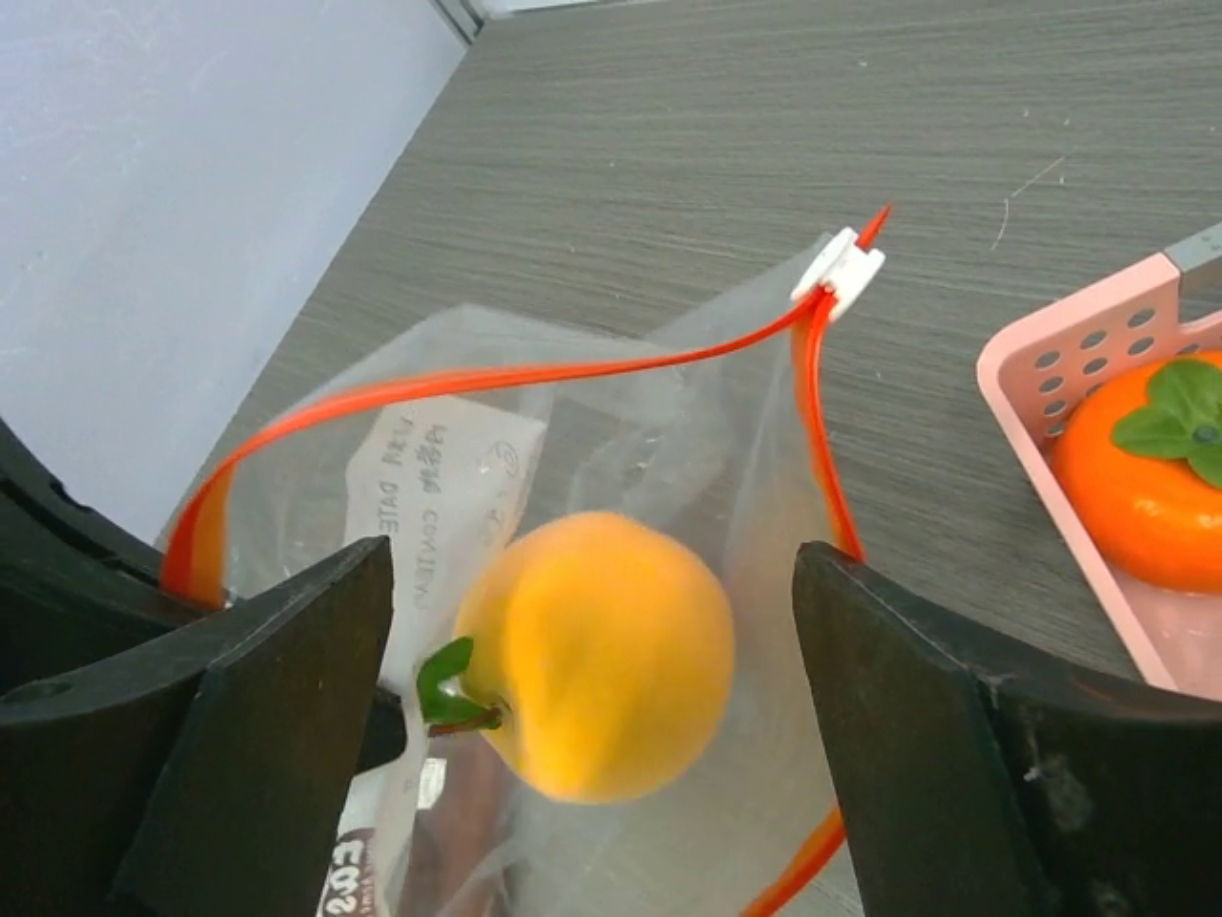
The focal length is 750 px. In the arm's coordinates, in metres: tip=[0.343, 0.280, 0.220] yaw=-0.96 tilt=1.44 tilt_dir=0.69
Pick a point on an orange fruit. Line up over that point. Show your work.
Orange fruit: at (1142, 469)
Going straight down, the gripper lands at: (844, 739)
Error right in the image ~ 0.118 m
Error up in the image ~ 0.057 m
Image right, in the arm's axes = (cos(yaw), sin(yaw)) = (cos(-0.96), sin(-0.96)) = (0.574, -0.819)
Image up, in the arm's axes = (-sin(yaw), cos(yaw)) = (0.819, 0.574)
Move = error right * image right + error up * image up = 0.118 * (0.574, -0.819) + 0.057 * (0.819, 0.574) = (0.114, -0.064) m
Target = tip + move = (0.343, 0.280) + (0.114, -0.064) = (0.457, 0.216) m
Distance to move = sqrt(0.114**2 + (-0.064)**2) = 0.131 m
Already lined up (within 0.02 m)? 0.131 >= 0.02, so no
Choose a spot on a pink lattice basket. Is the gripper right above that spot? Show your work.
Pink lattice basket: at (1060, 363)
Going straight down, the gripper lands at: (844, 739)
Error right in the image ~ 0.107 m
Error up in the image ~ 0.097 m
Image right, in the arm's axes = (cos(yaw), sin(yaw)) = (cos(-0.96), sin(-0.96)) = (0.574, -0.819)
Image up, in the arm's axes = (-sin(yaw), cos(yaw)) = (0.819, 0.574)
Move = error right * image right + error up * image up = 0.107 * (0.574, -0.819) + 0.097 * (0.819, 0.574) = (0.141, -0.032) m
Target = tip + move = (0.343, 0.280) + (0.141, -0.032) = (0.484, 0.248) m
Distance to move = sqrt(0.141**2 + (-0.032)**2) = 0.145 m
Lined up (within 0.02 m)? 0.145 >= 0.02, so no
